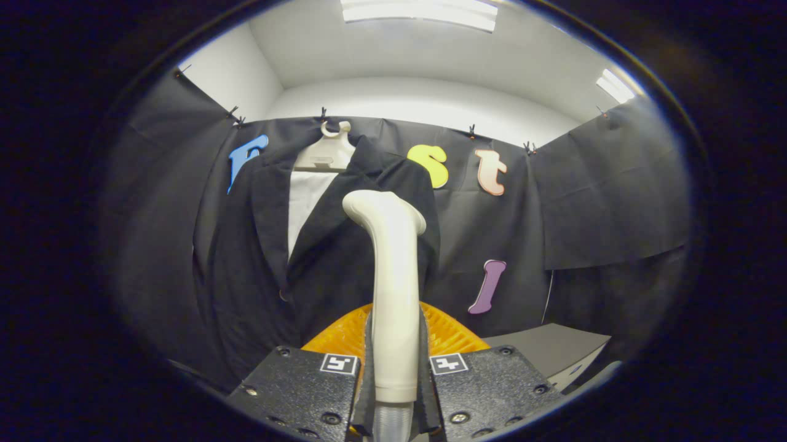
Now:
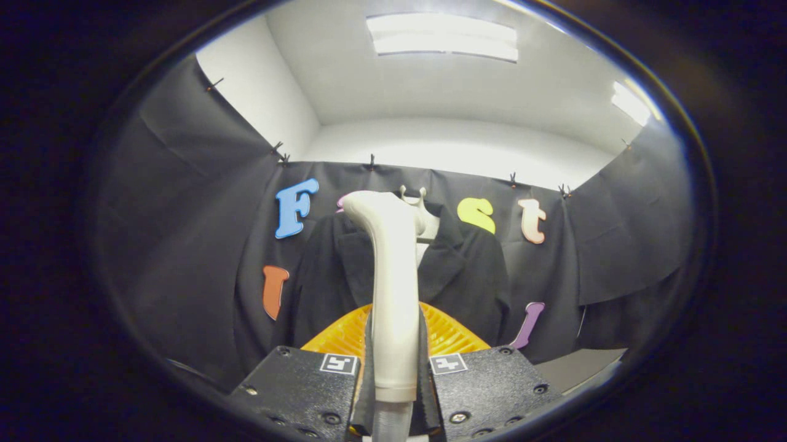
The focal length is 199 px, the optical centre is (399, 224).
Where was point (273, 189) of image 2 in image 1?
[227, 150]
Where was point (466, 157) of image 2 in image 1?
[426, 111]
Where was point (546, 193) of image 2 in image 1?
[508, 147]
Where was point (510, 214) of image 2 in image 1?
[466, 163]
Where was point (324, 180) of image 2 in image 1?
[274, 135]
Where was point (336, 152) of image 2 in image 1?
[291, 110]
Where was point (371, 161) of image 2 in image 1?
[322, 113]
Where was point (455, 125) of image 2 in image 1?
[419, 82]
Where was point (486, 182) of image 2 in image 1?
[441, 132]
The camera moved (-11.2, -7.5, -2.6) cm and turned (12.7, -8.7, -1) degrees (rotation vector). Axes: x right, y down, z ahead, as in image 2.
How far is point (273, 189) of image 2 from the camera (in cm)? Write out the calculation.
In image 1: (227, 150)
Lens distortion: too large to triangulate
Estimated depth ~ 90.2 cm
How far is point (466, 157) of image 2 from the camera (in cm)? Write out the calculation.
In image 1: (426, 111)
Lens distortion: too large to triangulate
Estimated depth ~ 138.1 cm
